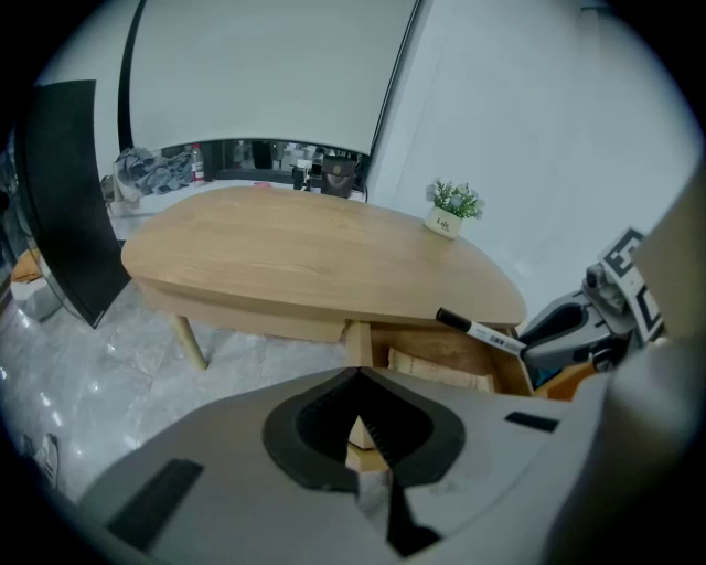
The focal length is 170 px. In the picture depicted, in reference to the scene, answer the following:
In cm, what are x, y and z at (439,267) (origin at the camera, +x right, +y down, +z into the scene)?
(17.2, -3.2, 31.7)

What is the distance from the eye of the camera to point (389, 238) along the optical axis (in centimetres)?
36.2

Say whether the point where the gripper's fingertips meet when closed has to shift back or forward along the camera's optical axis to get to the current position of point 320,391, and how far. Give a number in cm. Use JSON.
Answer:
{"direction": "back", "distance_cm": 3.7}

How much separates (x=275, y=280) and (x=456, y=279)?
1.029 feet

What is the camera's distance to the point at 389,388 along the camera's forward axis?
0.075m

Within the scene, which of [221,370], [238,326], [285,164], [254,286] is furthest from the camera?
[285,164]

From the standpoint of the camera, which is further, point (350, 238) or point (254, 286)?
point (350, 238)

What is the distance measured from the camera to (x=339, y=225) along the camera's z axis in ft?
1.158

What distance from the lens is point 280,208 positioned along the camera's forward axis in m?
0.365

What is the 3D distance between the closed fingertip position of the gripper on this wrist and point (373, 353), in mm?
166

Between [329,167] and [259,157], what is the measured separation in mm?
590

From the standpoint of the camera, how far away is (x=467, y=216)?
1.477ft

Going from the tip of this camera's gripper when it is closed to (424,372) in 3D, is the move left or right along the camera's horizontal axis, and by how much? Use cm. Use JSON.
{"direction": "right", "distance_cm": 10.6}

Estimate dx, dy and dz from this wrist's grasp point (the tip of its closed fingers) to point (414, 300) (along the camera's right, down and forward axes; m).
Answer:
(0.073, -0.029, 0.111)

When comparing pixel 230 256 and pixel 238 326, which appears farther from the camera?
pixel 238 326

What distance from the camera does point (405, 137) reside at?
20.29 inches

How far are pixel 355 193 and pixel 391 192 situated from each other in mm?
240

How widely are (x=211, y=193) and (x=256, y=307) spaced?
49.0cm

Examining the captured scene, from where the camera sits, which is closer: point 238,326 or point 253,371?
point 238,326

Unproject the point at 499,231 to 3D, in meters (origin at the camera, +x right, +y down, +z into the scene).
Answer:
(0.812, -0.295, 0.746)

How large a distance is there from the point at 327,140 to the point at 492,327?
0.889 m

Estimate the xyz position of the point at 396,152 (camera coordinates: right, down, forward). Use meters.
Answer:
(0.165, -0.524, 0.557)

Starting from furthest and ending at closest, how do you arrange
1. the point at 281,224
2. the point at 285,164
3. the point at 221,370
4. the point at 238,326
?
the point at 285,164 > the point at 221,370 > the point at 281,224 > the point at 238,326

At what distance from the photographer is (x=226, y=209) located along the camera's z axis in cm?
31.2

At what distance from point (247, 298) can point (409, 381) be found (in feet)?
0.564

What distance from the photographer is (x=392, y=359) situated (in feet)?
0.823

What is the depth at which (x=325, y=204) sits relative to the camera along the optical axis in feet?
1.482
